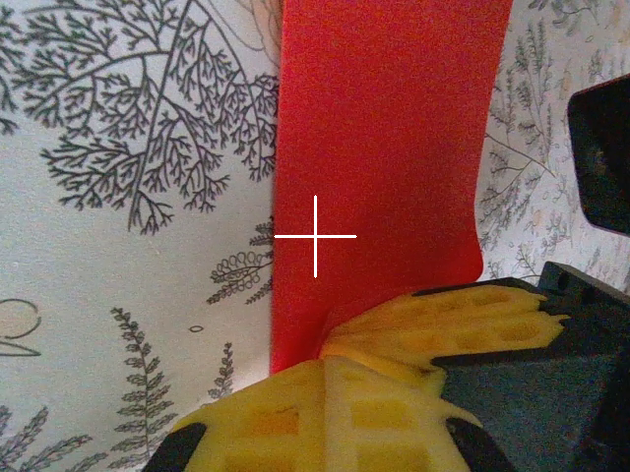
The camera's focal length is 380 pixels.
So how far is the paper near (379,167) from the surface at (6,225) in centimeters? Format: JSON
{"answer_cm": 8.6}
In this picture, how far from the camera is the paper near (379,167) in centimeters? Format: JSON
{"answer_cm": 11.1}
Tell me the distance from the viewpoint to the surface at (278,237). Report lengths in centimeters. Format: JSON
{"answer_cm": 9.5}
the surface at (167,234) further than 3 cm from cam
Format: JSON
{"answer": true}
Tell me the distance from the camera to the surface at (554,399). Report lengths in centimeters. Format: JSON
{"answer_cm": 8.2}
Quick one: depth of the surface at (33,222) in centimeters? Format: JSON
{"answer_cm": 6.2}
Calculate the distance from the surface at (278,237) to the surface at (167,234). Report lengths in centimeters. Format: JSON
{"answer_cm": 2.7}
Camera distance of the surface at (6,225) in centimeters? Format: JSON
{"answer_cm": 6.0}
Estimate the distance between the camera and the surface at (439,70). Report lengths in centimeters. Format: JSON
{"answer_cm": 11.7}
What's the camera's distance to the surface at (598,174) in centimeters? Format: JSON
{"answer_cm": 11.3}
